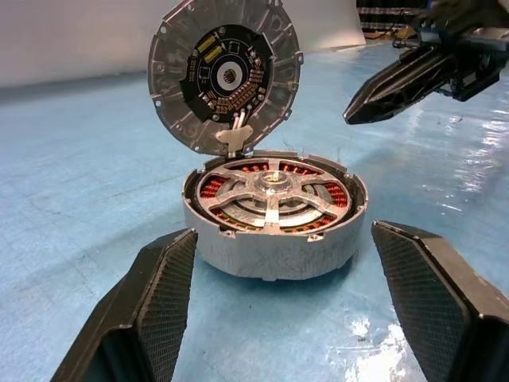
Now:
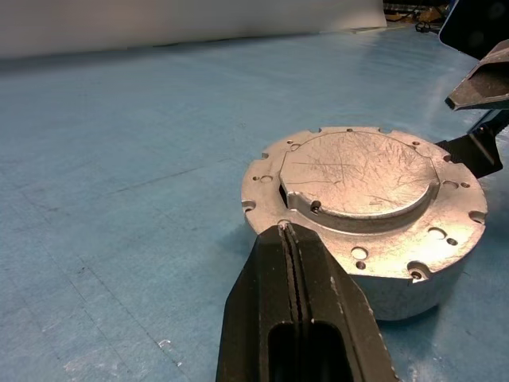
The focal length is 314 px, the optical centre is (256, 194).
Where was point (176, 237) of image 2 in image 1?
[162, 229]
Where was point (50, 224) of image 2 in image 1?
[55, 223]
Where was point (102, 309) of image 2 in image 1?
[100, 284]
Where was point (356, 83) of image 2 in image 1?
[330, 97]
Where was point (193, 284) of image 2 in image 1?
hidden
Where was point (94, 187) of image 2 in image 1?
[91, 194]
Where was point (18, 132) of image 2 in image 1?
[23, 152]
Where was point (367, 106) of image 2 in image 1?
[338, 116]
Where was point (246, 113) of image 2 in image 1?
hidden
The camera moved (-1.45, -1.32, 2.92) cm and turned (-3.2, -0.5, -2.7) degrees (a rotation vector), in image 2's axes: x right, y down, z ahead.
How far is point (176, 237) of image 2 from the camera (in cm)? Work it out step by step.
In image 1: (162, 229)
Lens distortion: small
Without the rotation = (162, 229) rotated by (3.2, 0.5, 2.7) degrees = (164, 207)
Shift in y = 207 - 237 = -30 px
Pixels from centre = 207 - 194 = 13 px
Depth = (focal length * move down - pixels from centre * move ahead) / shift = (314 * (-1.32) - 13 * 2.92) / (-30) = (-414.48 - 37.96) / (-30) = -452.44 / (-30) = 15.1 cm
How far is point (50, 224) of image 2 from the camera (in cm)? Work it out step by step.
In image 1: (55, 223)
Lens distortion: small
Without the rotation = (55, 223) rotated by (3.2, 0.5, 2.7) degrees = (59, 196)
Shift in y = 196 - 224 = -28 px
Pixels from centre = 196 - 194 = 2 px
Depth = (focal length * move down - pixels from centre * move ahead) / shift = (314 * (-1.32) - 2 * 2.92) / (-28) = (-414.48 - 5.84) / (-28) = -420.32 / (-28) = 15.0 cm
